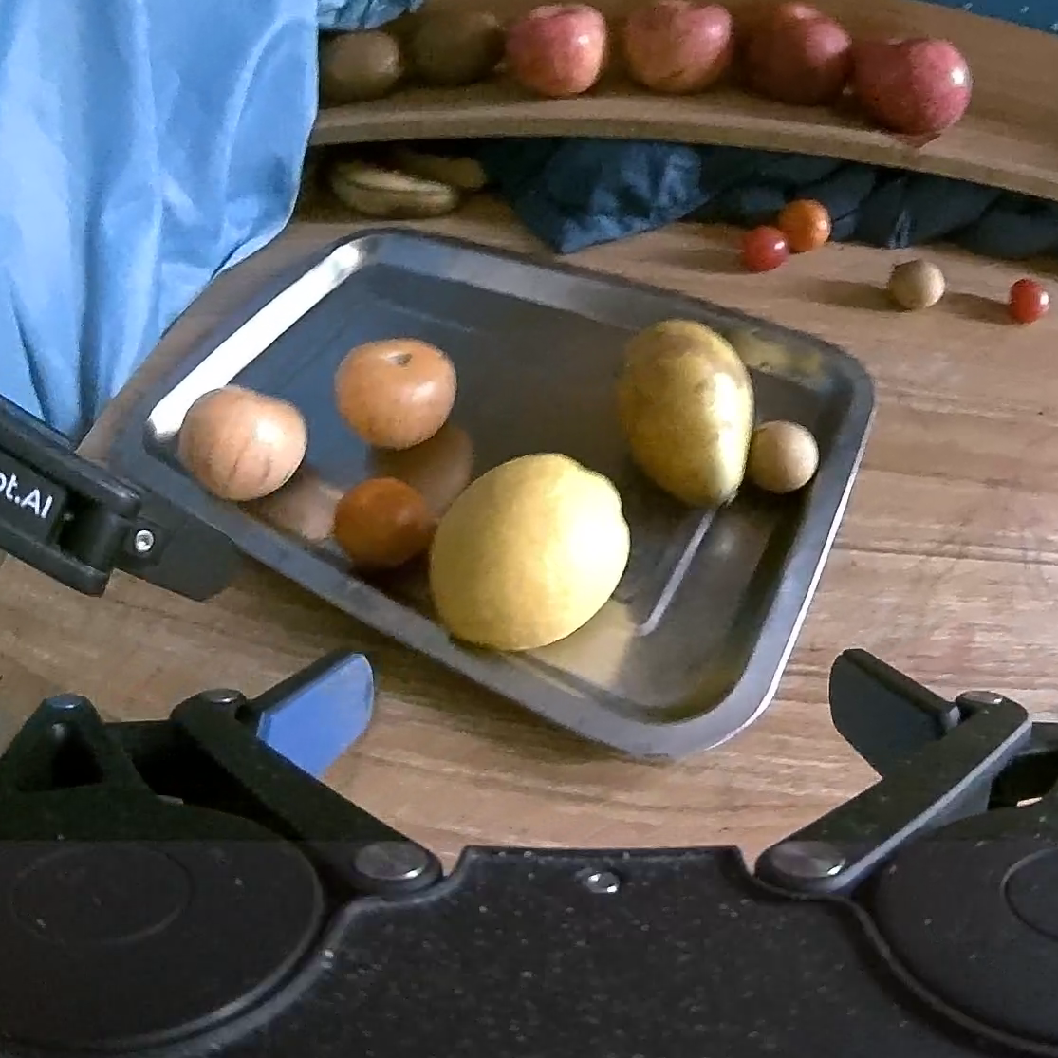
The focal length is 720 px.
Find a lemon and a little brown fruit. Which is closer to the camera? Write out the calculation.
Lemon: pixel (530, 553), depth ≈ 19.7 cm
Little brown fruit: pixel (783, 454), depth ≈ 25.2 cm
Depths: 19.7 < 25.2
Closer to the camera: lemon
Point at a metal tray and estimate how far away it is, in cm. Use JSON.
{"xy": [809, 531], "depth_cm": 24.1}
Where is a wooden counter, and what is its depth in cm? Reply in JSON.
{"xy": [1018, 497], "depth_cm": 26.2}
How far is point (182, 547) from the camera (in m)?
0.148
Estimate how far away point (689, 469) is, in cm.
24.6
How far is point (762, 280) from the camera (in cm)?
36.6
